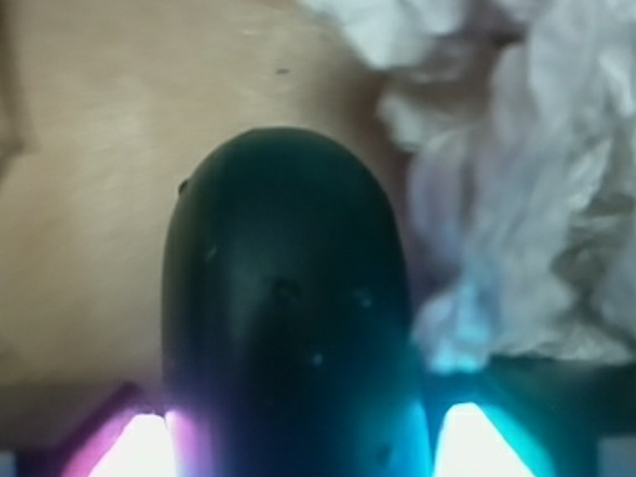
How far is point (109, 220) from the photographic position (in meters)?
0.08

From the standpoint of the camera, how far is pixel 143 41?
78 mm

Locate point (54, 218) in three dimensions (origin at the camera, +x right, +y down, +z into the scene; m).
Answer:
(-0.038, -0.003, 0.077)

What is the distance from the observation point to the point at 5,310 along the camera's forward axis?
7.6 cm

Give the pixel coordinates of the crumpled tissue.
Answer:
(608, 99)

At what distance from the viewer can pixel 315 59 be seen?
0.264 feet

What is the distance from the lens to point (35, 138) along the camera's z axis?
0.252 feet

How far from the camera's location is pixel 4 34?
7.6 centimetres

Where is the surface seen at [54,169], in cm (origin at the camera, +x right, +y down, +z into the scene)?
(-3.8, -1.0, 7.7)

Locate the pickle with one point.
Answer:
[288,367]

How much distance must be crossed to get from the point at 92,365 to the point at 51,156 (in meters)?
0.03

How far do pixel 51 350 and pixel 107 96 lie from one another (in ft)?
0.12

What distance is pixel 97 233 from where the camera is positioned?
3.05 inches

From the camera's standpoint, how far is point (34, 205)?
3.02 inches
